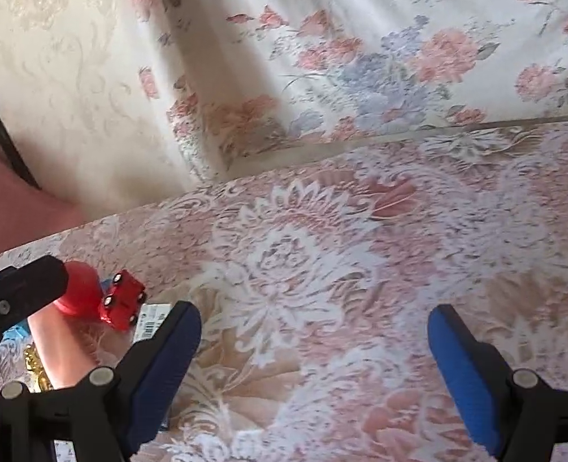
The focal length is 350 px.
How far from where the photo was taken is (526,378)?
6.6 centimetres

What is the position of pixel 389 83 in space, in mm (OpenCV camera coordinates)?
(178, -251, 538)

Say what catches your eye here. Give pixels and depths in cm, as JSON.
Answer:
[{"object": "red car", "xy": [122, 301], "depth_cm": 29.9}]

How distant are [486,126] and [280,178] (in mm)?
480

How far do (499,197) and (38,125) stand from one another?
0.881 meters

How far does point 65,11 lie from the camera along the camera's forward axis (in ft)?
1.535

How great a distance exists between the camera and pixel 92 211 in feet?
2.692

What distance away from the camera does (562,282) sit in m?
0.227

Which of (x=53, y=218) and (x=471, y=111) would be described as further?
(x=53, y=218)

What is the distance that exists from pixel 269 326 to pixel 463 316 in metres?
0.155

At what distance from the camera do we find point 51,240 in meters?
0.429

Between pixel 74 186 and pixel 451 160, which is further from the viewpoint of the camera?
pixel 74 186

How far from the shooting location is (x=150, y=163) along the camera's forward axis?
737 millimetres

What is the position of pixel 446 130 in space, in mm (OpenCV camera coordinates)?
(314, -195, 604)

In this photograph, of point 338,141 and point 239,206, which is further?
point 338,141

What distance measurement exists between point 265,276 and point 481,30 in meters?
0.540

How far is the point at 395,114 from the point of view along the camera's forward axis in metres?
0.582

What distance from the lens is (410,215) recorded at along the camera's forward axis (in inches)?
12.68
